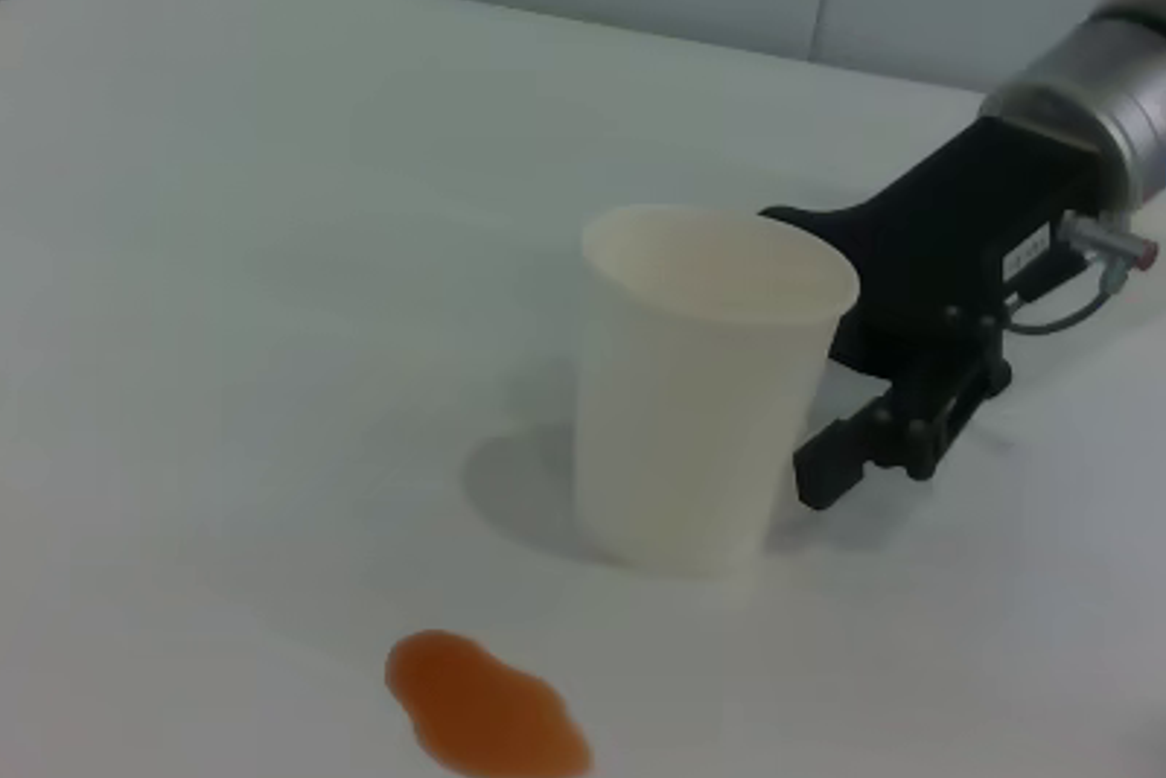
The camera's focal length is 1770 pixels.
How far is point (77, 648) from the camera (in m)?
0.404
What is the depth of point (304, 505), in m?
0.470
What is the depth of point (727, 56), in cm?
90.2
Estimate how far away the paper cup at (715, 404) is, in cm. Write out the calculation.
Physical size ~ 9.5 cm
Endpoints: (709, 571), (723, 213)
Apparent size = sqrt((723 - 709)**2 + (571 - 213)**2) = 358 px
Distance = focal length * physical size / apparent size = 1770 * 9.5 / 358 = 47.0 cm
